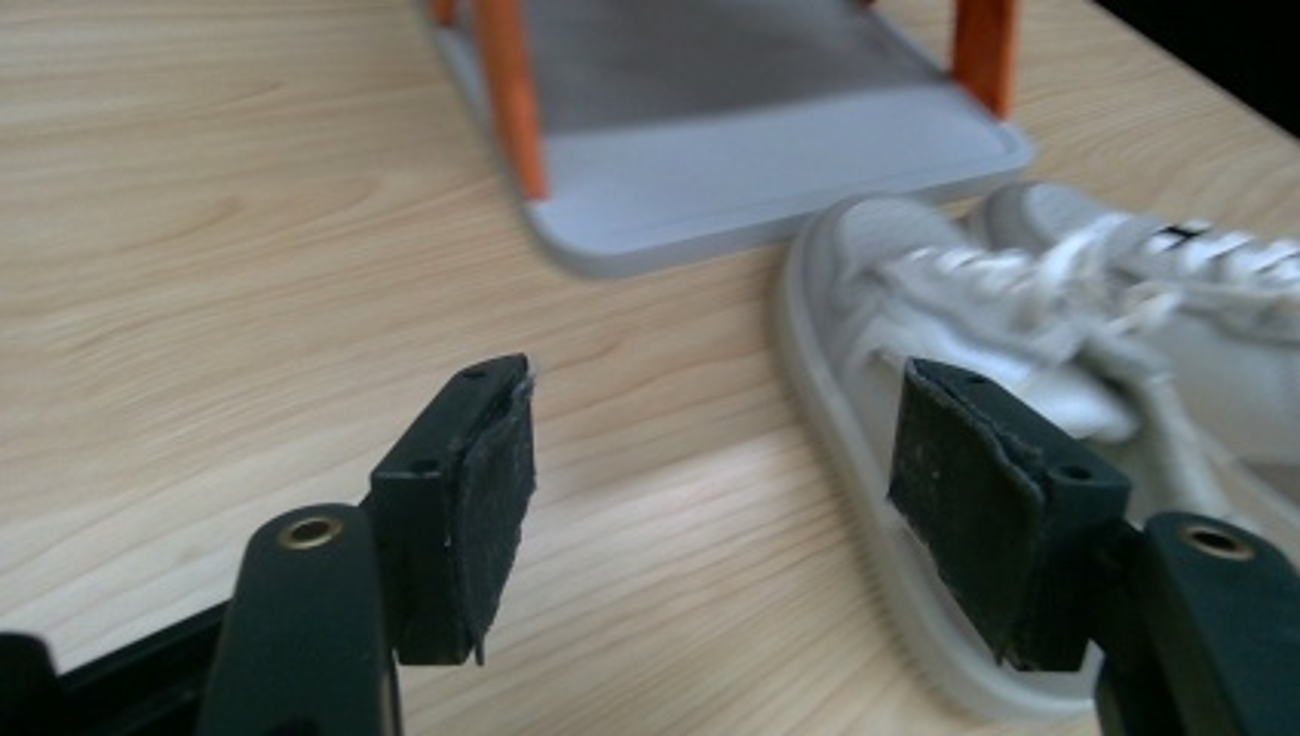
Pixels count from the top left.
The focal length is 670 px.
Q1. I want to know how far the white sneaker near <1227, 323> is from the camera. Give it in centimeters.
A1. 19.2

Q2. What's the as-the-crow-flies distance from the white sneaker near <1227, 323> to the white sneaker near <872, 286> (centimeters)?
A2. 10.8

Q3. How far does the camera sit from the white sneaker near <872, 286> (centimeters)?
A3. 18.3

